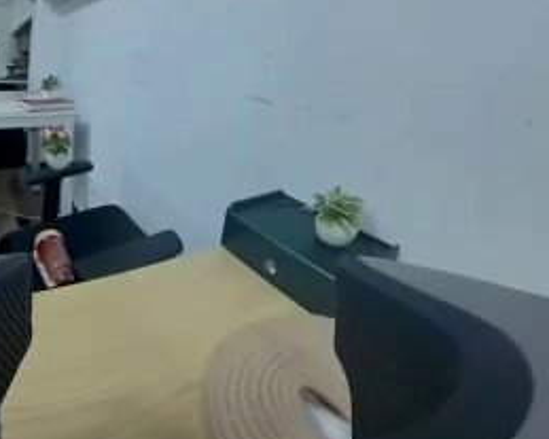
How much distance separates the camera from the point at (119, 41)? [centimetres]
Approximately 101.6 centimetres.
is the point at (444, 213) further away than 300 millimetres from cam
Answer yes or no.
Yes.
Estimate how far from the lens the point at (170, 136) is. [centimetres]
89.0 centimetres or so.
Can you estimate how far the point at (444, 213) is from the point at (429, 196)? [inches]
It's about 1.2 inches.
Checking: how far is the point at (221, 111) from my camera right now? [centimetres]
Its depth is about 71.9 centimetres.
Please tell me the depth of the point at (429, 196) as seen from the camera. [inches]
It's 18.5 inches away.
